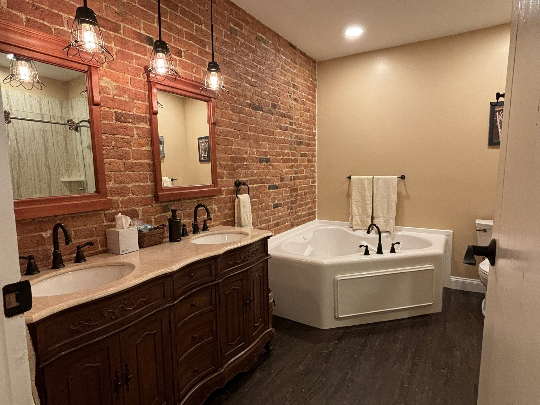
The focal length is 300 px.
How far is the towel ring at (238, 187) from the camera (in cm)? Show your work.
Endpoints: (237, 179), (237, 197)
Real size: about 15.5 cm
Size in pixels = 197 - 179 = 18 px
Distance = focal length * real size / size in pixels = 300 * 15.5 / 18 = 258.3 cm
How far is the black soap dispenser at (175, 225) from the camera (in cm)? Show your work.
Endpoints: (174, 208), (175, 242)
Real size: about 21.3 cm
Size in pixels = sqrt((175 - 174)^2 + (242 - 208)^2) = 34 px
Distance = focal length * real size / size in pixels = 300 * 21.3 / 34 = 187.9 cm
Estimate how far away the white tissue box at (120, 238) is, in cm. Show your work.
Endpoints: (106, 240), (138, 240)
Real size: about 17.5 cm
Size in pixels = 138 - 106 = 32 px
Distance = focal length * real size / size in pixels = 300 * 17.5 / 32 = 164.1 cm
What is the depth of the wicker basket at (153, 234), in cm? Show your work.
Endpoints: (138, 239), (164, 233)
Real size: about 16.3 cm
Size in pixels = sqrt((164 - 138)^2 + (239 - 233)^2) = 27 px
Distance = focal length * real size / size in pixels = 300 * 16.3 / 27 = 181.1 cm
